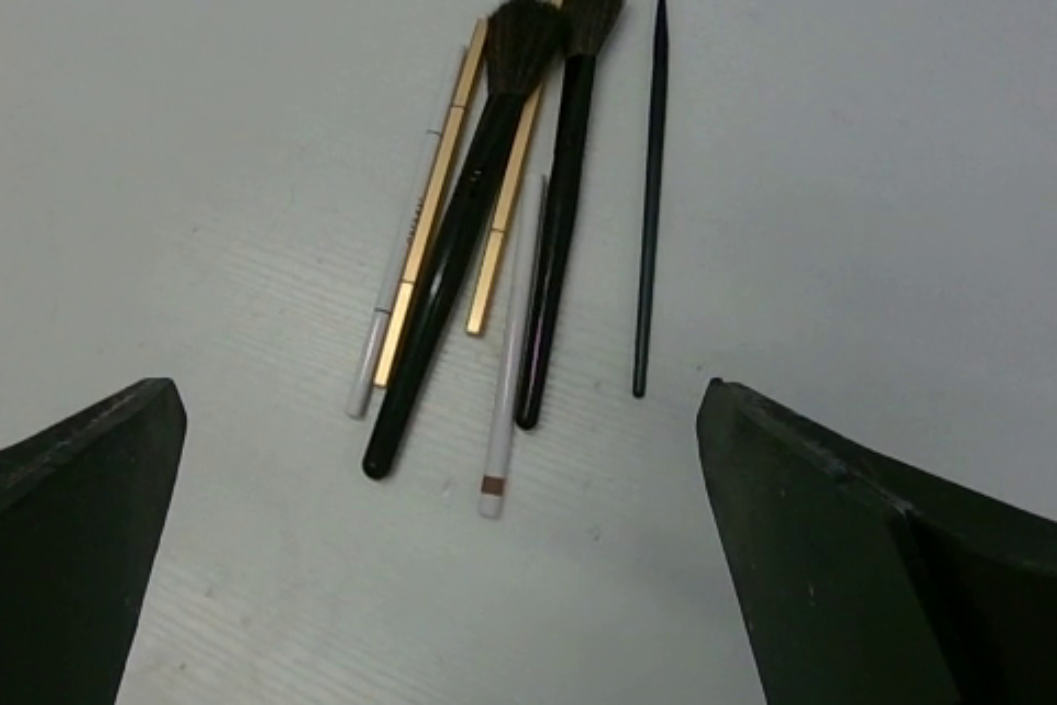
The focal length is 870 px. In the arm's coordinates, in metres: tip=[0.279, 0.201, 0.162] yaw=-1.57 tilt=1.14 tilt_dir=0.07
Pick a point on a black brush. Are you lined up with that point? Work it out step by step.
Black brush: pixel (596, 1)
Going straight down, the gripper lands at: (504, 462)
Error right in the picture ≈ 0.039 m
Error up in the picture ≈ 0.171 m
Picture right, in the arm's axes = (cos(yaw), sin(yaw)) = (cos(-1.57), sin(-1.57)) = (0.001, -1.000)
Picture up, in the arm's axes = (-sin(yaw), cos(yaw)) = (1.000, 0.001)
Move = error right * picture right + error up * picture up = 0.039 * (0.001, -1.000) + 0.171 * (1.000, 0.001) = (0.171, -0.039) m
New position = tip + move = (0.279, 0.201) + (0.171, -0.039) = (0.450, 0.162) m
Distance to move = sqrt(0.171^2 + (-0.039)^2) = 0.175 m
Lined up (within 0.02 m)? 0.175 >= 0.02, so no
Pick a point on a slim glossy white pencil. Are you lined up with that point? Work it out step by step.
Slim glossy white pencil: pixel (532, 194)
Going straight down, the gripper lands at: (504, 462)
Error right in the picture ≈ 0.012 m
Error up in the picture ≈ 0.098 m
Picture right, in the arm's axes = (cos(yaw), sin(yaw)) = (cos(-1.57), sin(-1.57)) = (0.001, -1.000)
Picture up, in the arm's axes = (-sin(yaw), cos(yaw)) = (1.000, 0.001)
Move = error right * picture right + error up * picture up = 0.012 * (0.001, -1.000) + 0.098 * (1.000, 0.001) = (0.098, -0.012) m
New position = tip + move = (0.279, 0.201) + (0.098, -0.012) = (0.377, 0.189) m
Distance to move = sqrt(0.098^2 + (-0.012)^2) = 0.099 m
Lined up (within 0.02 m)? 0.099 >= 0.02, so no
